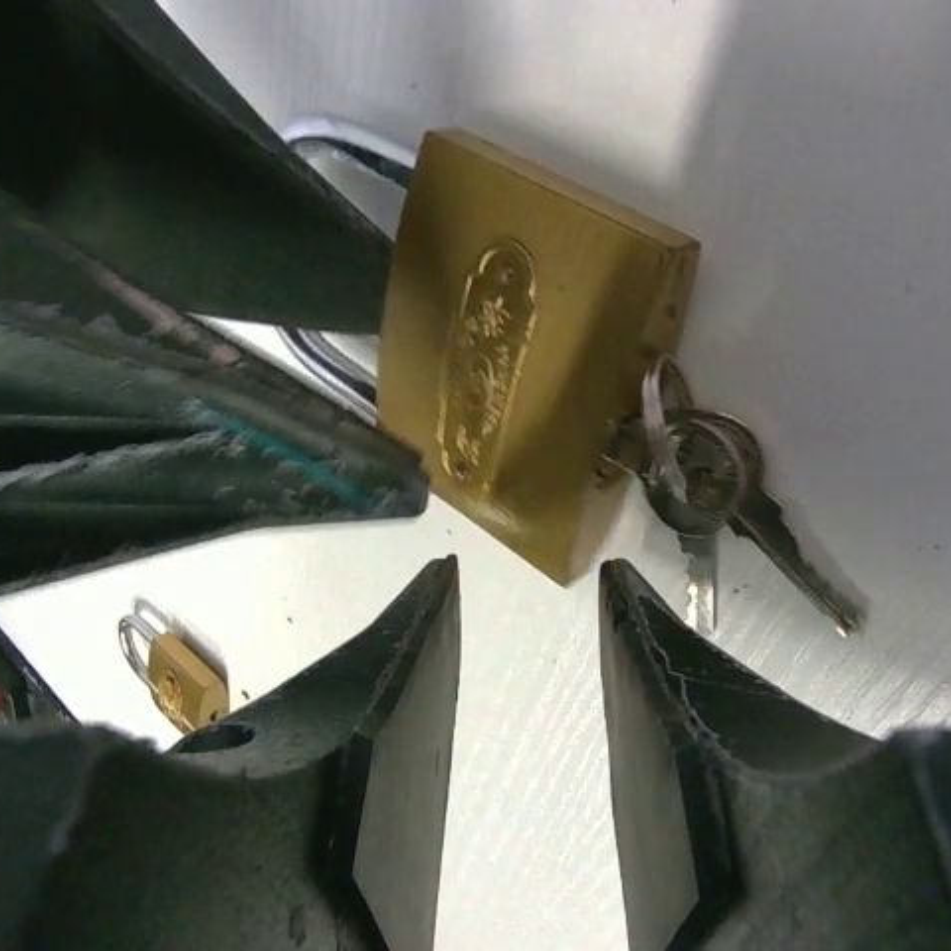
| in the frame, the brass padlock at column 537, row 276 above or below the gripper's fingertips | above |
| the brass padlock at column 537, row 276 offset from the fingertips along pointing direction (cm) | 3 |
